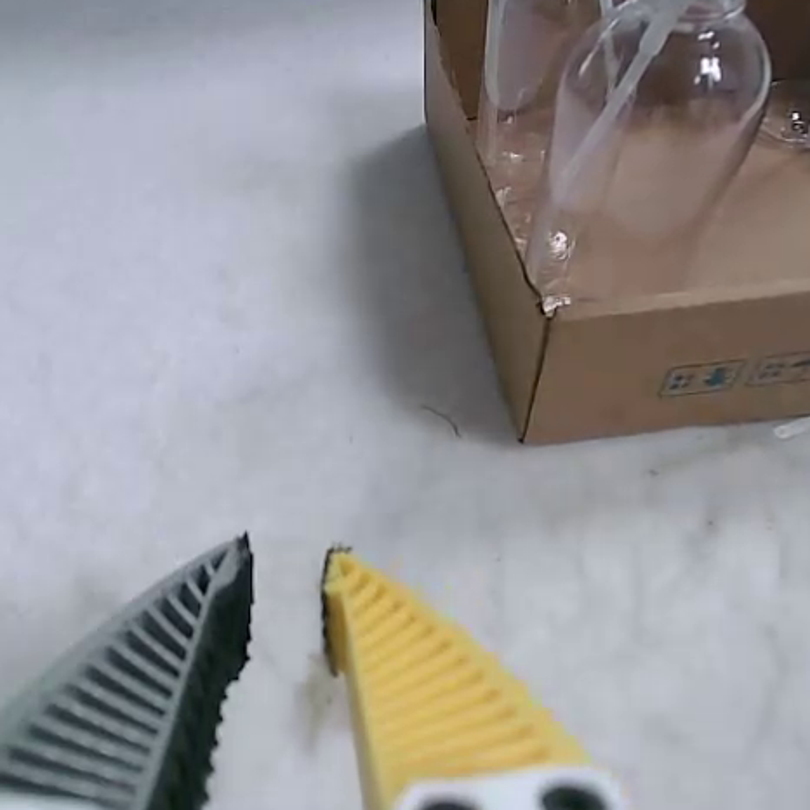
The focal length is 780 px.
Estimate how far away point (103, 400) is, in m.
0.225
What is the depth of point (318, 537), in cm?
19.3
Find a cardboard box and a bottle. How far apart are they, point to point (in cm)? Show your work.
Cardboard box: pixel (755, 339), depth ≈ 17.6 cm
Bottle: pixel (663, 92), depth ≈ 15.6 cm
Gap in the image plane ≈ 5.6 cm
Depth gap = 17.6 − 15.6 = 2.0 cm
Total distance = √(gap in the image plane² + depth gap²) = √(5.6² + 2.0²) = 5.9 cm
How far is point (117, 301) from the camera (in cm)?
24.8
